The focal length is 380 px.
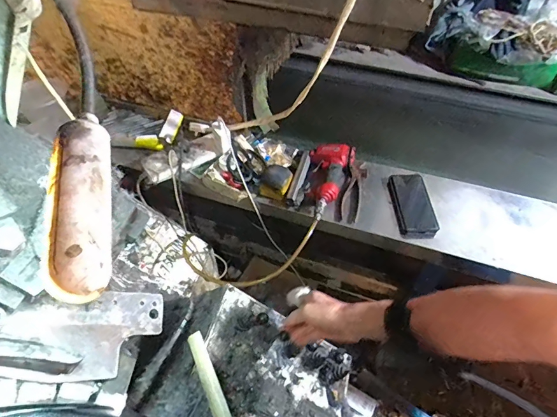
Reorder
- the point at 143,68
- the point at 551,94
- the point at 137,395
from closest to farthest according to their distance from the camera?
1. the point at 137,395
2. the point at 143,68
3. the point at 551,94

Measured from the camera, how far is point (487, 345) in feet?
1.565

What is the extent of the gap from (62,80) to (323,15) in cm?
84.1

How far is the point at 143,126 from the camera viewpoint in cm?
111.9

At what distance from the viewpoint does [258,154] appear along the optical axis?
1.005 metres

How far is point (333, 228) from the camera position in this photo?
921 mm

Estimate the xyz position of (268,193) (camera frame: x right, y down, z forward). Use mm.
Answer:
(-25, -37, 932)

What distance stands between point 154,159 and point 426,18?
2.300 feet

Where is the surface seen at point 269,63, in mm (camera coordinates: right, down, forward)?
(-25, -406, 1062)

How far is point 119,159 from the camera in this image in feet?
3.508

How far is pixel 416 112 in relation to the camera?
1.280m

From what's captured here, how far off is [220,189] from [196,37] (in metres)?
0.367

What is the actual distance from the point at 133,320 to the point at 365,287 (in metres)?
1.204

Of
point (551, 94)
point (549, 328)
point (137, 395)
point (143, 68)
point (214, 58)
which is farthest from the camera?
point (551, 94)

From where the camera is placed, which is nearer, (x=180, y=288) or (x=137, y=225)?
(x=137, y=225)

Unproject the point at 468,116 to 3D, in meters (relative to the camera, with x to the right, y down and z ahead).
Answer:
(0.614, -0.300, 1.225)

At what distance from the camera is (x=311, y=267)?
156.5 centimetres

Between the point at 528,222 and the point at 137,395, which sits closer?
the point at 137,395

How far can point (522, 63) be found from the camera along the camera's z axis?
115.4 cm

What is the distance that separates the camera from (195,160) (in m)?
1.016

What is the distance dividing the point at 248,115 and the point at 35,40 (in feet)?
2.095

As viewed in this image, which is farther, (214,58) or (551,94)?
(551,94)

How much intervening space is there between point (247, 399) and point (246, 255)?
3.225 feet
